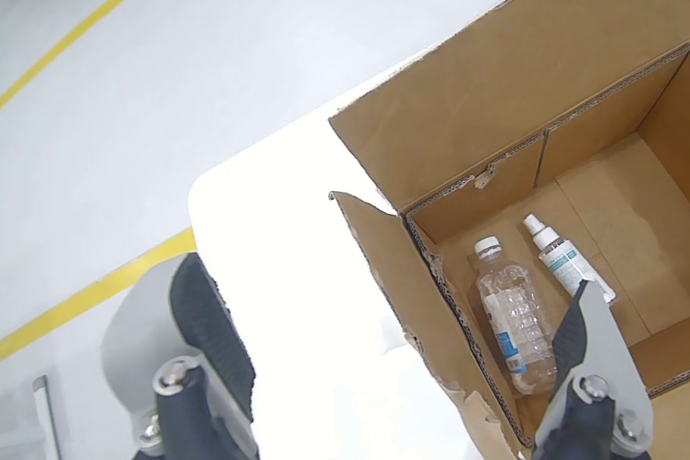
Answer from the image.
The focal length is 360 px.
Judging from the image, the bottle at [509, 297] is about 18.6 cm long.
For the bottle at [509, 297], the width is 6.1 cm.
